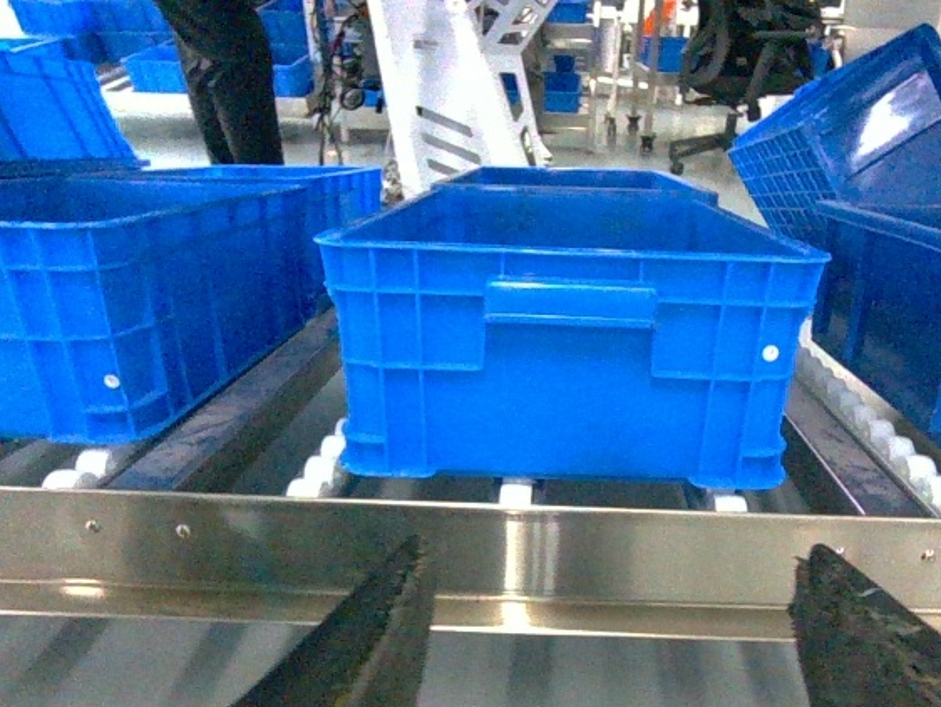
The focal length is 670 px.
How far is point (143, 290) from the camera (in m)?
0.494
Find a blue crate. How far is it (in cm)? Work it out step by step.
Position in the image: (561, 335)
Edge pixels: (337, 317), (797, 334)
Apparent size = sqrt((797 - 337)^2 + (334 - 317)^2) = 460 px
Actual size ≈ 29.3 cm
Distance from the camera = focal length * actual size / apparent size = 670 * 29.3 / 460 = 42.7 cm
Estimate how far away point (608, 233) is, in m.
0.796
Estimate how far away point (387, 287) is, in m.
0.412
